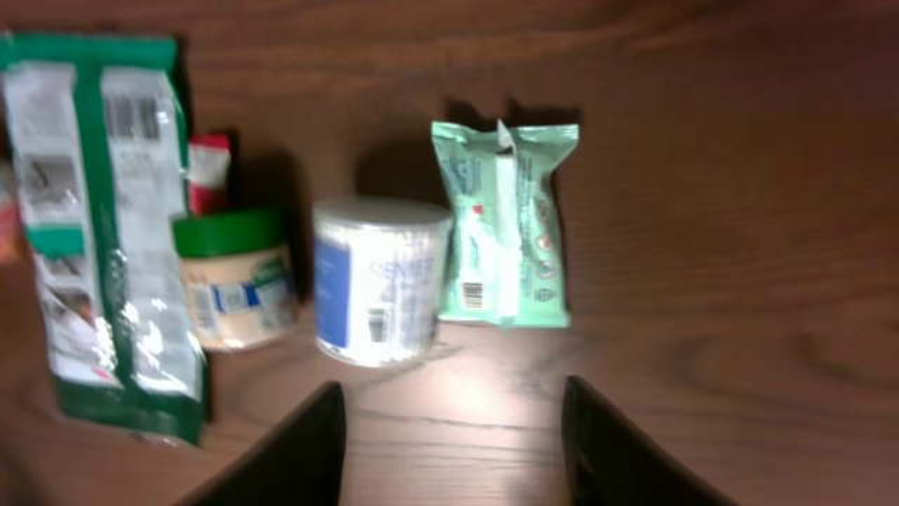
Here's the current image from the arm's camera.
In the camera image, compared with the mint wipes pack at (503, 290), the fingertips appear lower.
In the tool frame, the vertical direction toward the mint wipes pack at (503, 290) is down.
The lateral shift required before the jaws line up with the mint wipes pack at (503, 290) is 3.5 centimeters right.
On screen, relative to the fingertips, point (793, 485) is lower.
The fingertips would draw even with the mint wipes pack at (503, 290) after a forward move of 17.4 centimeters.
